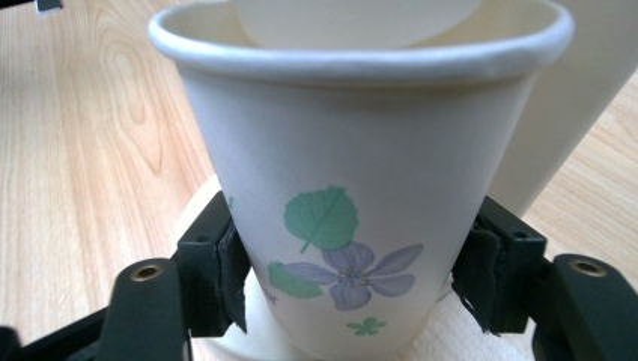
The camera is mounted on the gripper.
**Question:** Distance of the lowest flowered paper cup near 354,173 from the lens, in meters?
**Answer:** 0.046

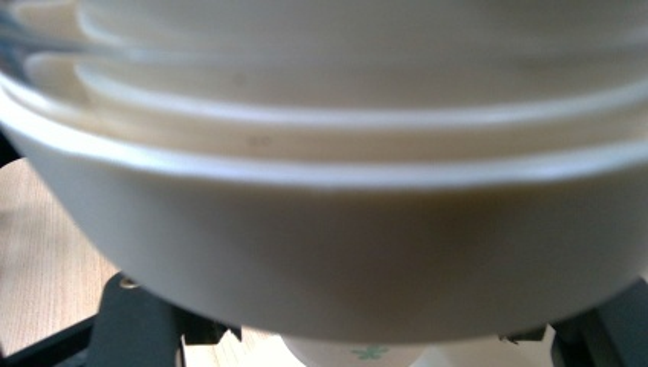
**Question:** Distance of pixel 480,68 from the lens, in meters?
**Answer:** 0.159

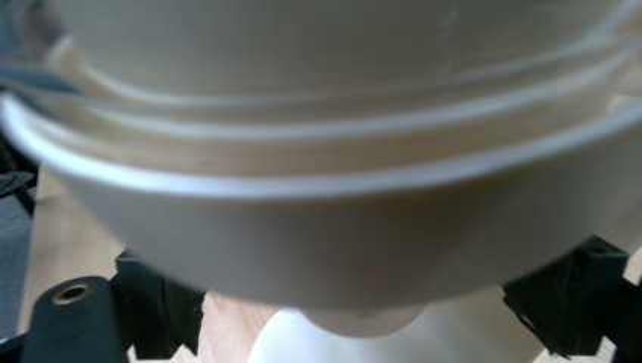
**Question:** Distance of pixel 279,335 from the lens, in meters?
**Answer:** 0.191

